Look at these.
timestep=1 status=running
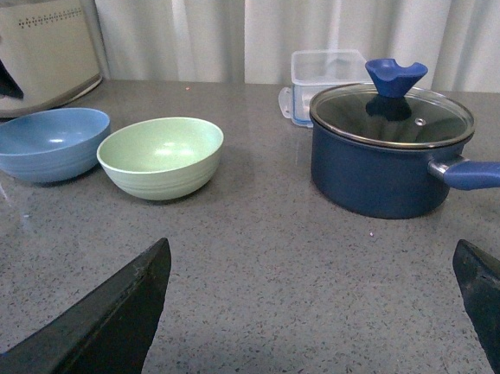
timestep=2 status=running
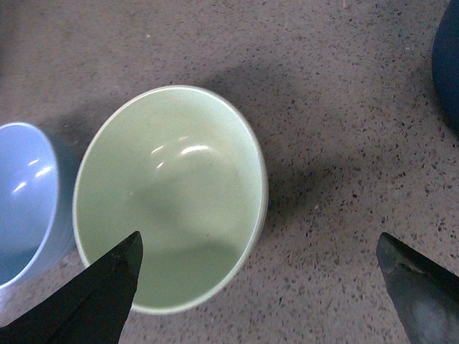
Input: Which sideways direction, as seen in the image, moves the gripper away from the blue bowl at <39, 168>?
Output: right
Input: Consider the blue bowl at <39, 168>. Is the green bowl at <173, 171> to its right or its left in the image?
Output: right
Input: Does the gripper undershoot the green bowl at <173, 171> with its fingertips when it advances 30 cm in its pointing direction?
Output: nope
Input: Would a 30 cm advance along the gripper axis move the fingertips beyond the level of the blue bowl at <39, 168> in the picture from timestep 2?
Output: yep
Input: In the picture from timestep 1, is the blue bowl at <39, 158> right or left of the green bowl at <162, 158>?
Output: left
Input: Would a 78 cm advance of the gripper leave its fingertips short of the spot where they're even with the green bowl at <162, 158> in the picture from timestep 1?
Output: nope
